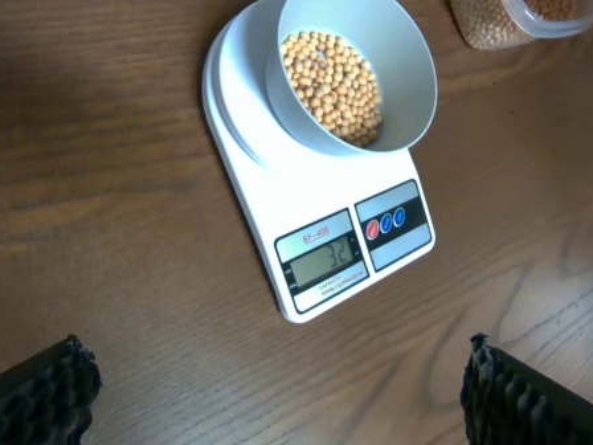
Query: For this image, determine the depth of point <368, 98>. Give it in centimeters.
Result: 31.8
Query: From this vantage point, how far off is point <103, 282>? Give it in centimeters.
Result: 25.5
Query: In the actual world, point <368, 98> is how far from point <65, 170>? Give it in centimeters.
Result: 21.1
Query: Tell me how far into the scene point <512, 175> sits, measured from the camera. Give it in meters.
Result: 0.452
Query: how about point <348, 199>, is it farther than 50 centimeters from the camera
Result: No
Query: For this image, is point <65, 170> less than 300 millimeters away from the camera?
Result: Yes
